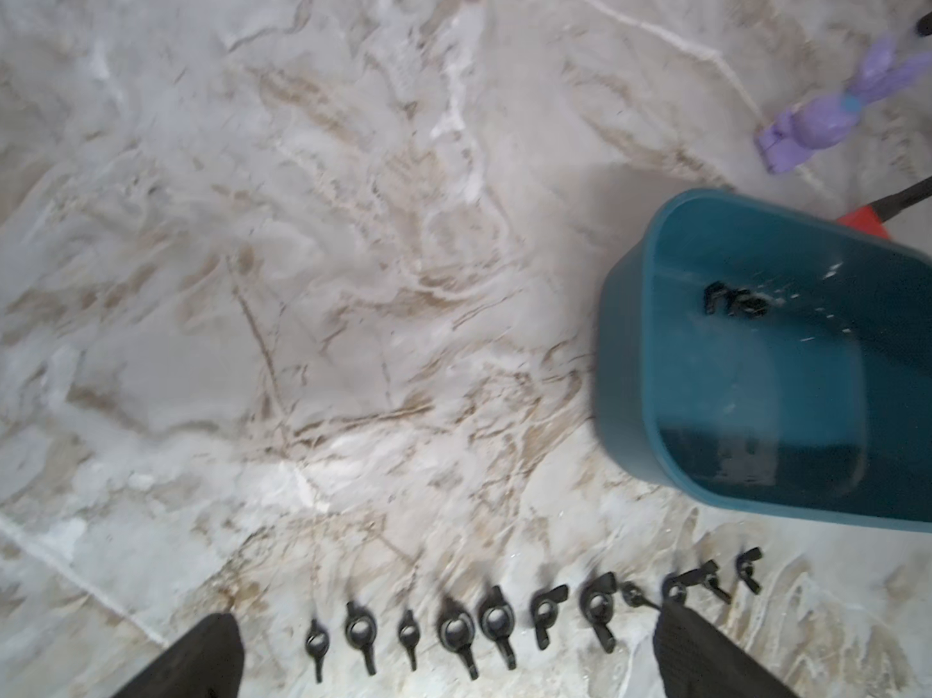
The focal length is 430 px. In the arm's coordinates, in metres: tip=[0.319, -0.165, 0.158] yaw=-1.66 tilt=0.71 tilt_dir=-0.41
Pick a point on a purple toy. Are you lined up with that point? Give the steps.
Purple toy: pixel (817, 125)
Going straight down, the gripper lands at: (380, 542)
Gap right in the image ≈ 0.288 m
Gap up in the image ≈ 0.255 m
Image right, in the arm's axes = (cos(yaw), sin(yaw)) = (cos(-1.66), sin(-1.66)) = (-0.089, -0.996)
Image up, in the arm's axes = (-sin(yaw), cos(yaw)) = (0.996, -0.089)
Move = gap right × image right + gap up × image up = 0.288 × (-0.089, -0.996) + 0.255 × (0.996, -0.089) = (0.228, -0.310) m
Target = tip + move = (0.319, -0.165) + (0.228, -0.310) = (0.547, -0.475) m
Length of the move = √(0.228² + (-0.310)²) = 0.385 m
Lined up (within 0.02 m)? 0.385 ≥ 0.02, so no
